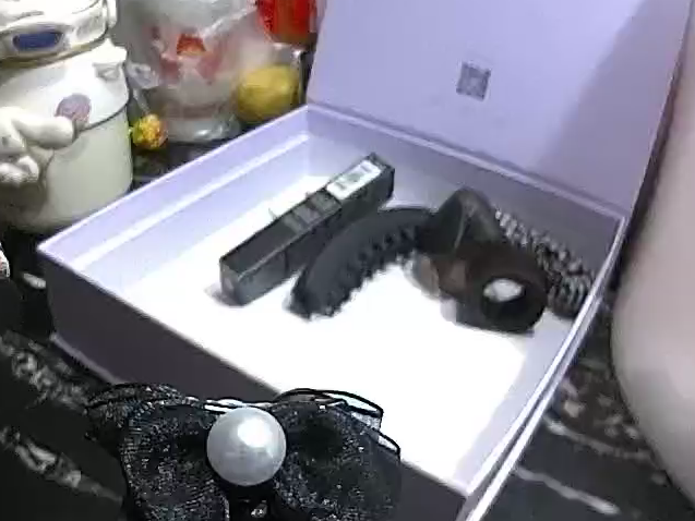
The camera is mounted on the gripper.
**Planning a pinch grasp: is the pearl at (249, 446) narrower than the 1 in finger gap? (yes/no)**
Yes

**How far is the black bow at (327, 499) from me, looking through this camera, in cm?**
About 9.5 cm

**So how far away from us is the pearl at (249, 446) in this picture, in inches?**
About 3.7 in

